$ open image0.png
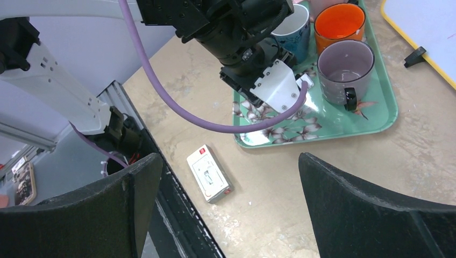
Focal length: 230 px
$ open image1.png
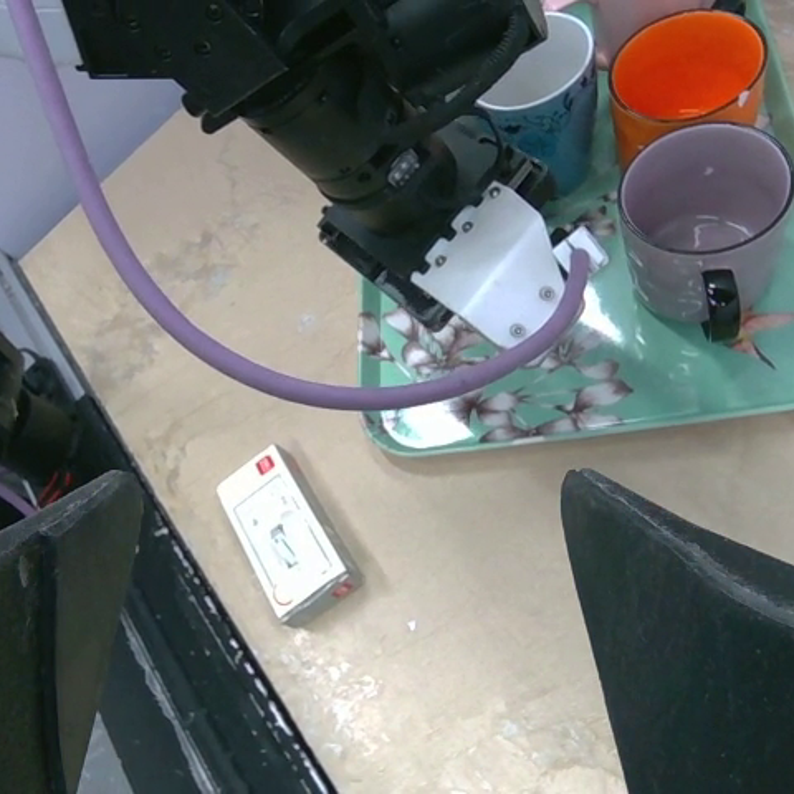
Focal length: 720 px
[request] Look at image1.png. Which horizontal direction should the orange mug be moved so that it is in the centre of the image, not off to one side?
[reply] left
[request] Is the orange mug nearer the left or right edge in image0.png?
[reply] right
